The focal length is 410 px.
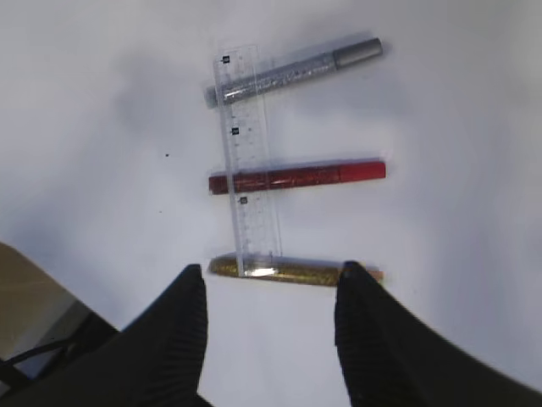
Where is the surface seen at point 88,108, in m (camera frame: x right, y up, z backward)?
(-0.145, 0.062, -0.329)

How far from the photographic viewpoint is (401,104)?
11.69 inches

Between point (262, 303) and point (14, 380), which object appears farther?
point (14, 380)

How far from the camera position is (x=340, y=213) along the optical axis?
0.31 metres

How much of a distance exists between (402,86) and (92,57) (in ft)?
0.77

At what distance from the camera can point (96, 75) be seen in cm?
32.5

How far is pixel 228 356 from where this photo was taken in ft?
1.09

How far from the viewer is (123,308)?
33.9 cm

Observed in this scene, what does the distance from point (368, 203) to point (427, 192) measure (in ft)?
0.14

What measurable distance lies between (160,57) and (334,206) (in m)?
0.17

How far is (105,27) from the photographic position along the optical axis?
0.32 metres

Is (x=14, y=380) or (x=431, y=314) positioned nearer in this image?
(x=431, y=314)

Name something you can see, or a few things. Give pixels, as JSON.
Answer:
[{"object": "clear ruler", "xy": [247, 162]}]

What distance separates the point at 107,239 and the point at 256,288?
12.6 centimetres

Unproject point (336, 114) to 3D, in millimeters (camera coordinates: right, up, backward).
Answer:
(47, 53, -303)

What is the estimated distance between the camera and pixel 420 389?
0.06 meters

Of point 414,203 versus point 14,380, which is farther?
point 14,380

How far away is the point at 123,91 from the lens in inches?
12.74
